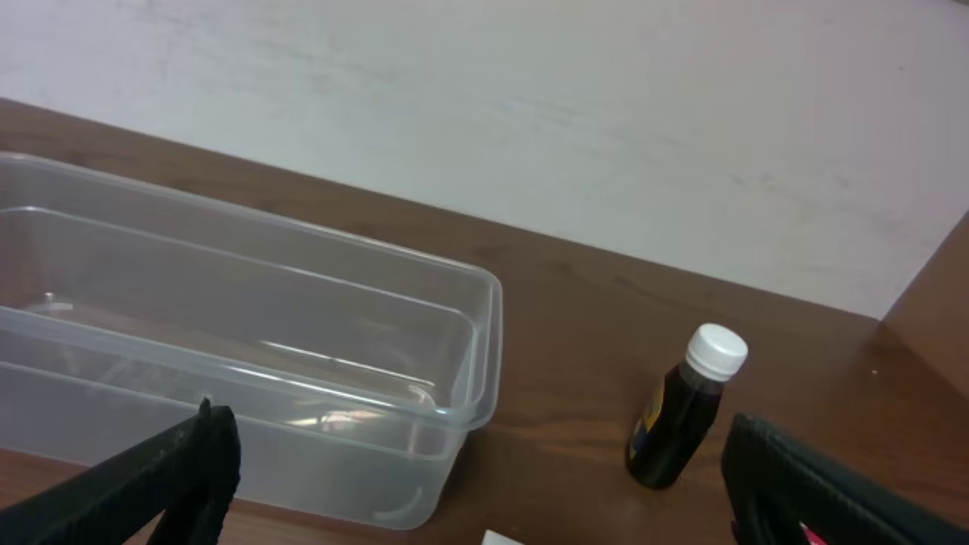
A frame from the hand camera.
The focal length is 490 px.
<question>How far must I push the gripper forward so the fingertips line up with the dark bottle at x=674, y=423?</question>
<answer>That'd be 16.0 centimetres.</answer>
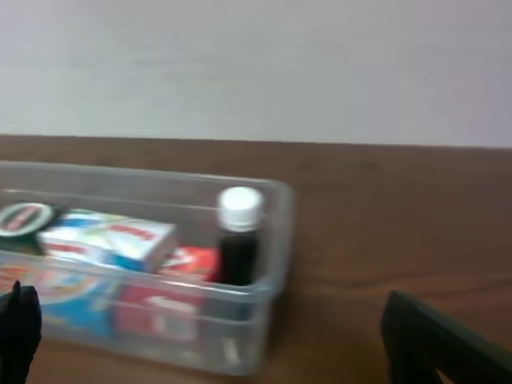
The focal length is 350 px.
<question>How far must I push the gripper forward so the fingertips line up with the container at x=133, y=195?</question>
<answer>That'd be 23.0 centimetres.</answer>
